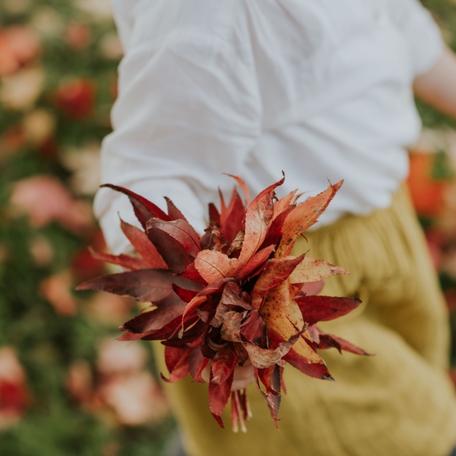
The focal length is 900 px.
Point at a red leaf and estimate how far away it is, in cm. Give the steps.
Position in the image: (140, 284)
Edge pixels: (75, 289), (200, 286)
Apparent size = √((200 − 75)² + (289 − 286)²) = 125 px
Physical size ≈ 6.7 cm
Distance = focal length × physical size / apparent size = 900 × 6.7 / 125 = 48.2 cm
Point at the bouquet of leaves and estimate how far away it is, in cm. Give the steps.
Position in the image: (230, 292)
Edge pixels: (105, 185), (362, 354)
Apparent size = √((362 − 105)² + (354 − 185)²) = 308 px
Physical size ≈ 16.1 cm
Distance = focal length × physical size / apparent size = 900 × 16.1 / 308 = 47.0 cm
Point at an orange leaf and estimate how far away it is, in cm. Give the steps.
Position in the image: (258, 221)
Edge pixels: (242, 264), (282, 177)
Apparent size = √((282 − 242)² + (264 − 177)²) = 96 px
Physical size ≈ 4.8 cm
Distance = focal length × physical size / apparent size = 900 × 4.8 / 96 = 45.0 cm
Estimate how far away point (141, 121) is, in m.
0.560
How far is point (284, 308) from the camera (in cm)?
46.1
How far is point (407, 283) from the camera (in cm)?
70.6
